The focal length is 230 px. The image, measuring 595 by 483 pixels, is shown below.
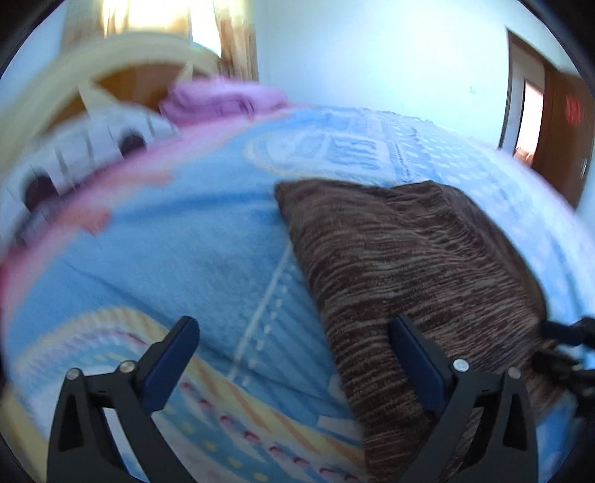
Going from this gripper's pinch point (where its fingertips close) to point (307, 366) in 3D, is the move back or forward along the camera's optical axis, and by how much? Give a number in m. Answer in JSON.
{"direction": "back", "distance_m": 0.021}

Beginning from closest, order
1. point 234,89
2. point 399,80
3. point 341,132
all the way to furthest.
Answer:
point 341,132
point 234,89
point 399,80

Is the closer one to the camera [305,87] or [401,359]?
[401,359]

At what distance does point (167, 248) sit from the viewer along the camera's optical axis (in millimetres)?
174

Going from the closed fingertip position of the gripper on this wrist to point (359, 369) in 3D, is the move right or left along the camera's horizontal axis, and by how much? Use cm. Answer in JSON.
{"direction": "right", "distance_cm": 3.1}

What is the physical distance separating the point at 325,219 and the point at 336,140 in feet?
1.235

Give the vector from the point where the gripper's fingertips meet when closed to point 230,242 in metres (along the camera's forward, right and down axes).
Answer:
(0.052, -0.049, -0.044)

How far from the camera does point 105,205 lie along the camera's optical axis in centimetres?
24.0

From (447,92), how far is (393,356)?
2445 mm

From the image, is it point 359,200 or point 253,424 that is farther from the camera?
point 359,200

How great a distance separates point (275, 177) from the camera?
28.6 cm

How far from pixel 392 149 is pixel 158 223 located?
1.468 ft

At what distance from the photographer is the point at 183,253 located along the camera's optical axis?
0.170 metres

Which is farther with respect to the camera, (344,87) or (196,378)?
(344,87)

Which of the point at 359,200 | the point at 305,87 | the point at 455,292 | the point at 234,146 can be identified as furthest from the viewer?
the point at 305,87

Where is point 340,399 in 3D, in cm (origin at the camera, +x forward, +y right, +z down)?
(9.7, 2.5, 7.3)

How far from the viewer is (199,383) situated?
98 mm

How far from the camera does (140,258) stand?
0.163 meters

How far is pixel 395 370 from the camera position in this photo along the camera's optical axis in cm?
8.3

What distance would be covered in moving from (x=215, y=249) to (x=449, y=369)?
0.171m

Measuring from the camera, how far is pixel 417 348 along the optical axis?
0.076 m

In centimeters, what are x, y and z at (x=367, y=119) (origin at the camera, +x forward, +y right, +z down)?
(69.1, 27.9, -48.8)

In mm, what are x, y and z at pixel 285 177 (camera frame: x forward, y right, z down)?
(288, -6, -101)

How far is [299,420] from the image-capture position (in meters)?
0.089

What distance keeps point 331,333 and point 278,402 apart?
1.75 inches

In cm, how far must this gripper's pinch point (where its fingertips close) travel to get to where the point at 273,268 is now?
4.2

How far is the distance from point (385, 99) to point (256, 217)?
2.187 m
